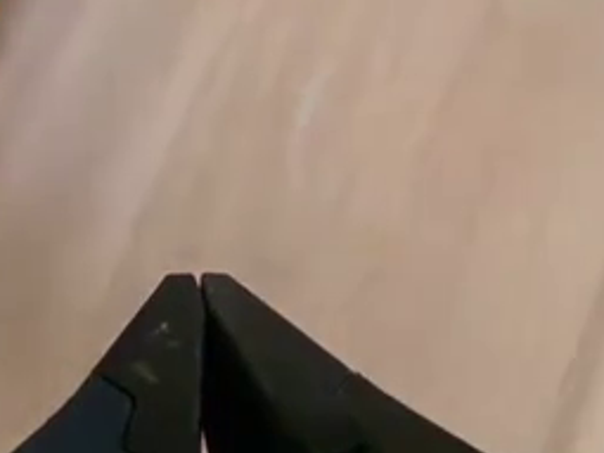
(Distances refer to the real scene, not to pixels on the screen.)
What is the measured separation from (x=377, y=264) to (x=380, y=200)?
0.012 meters

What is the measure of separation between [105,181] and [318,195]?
41 millimetres

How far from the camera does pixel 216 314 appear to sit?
0.092 metres

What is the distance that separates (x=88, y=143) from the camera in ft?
0.438

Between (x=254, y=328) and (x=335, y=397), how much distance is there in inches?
0.71

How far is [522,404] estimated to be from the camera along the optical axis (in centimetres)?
16.6

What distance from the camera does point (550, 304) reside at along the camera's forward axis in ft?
0.557

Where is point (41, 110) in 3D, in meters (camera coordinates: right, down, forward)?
(-0.046, -0.021, 0.130)

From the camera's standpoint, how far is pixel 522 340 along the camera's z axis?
16.7 cm

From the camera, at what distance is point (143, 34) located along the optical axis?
13.8 cm

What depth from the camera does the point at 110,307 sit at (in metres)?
0.134

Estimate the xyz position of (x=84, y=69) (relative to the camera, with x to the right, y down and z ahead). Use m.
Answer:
(-0.039, -0.028, 0.133)

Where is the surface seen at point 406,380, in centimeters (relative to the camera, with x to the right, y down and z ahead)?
(1.9, 2.9, 15.7)

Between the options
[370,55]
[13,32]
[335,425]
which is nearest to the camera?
[335,425]

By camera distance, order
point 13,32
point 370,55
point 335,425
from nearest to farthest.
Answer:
point 335,425 < point 13,32 < point 370,55

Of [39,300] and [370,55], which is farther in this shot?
[370,55]

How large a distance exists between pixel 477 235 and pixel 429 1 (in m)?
0.048

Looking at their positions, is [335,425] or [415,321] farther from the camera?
[415,321]

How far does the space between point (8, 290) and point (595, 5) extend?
0.443ft

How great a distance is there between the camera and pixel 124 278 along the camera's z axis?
5.34 inches

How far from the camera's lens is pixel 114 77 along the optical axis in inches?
5.34

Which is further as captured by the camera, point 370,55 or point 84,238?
point 370,55
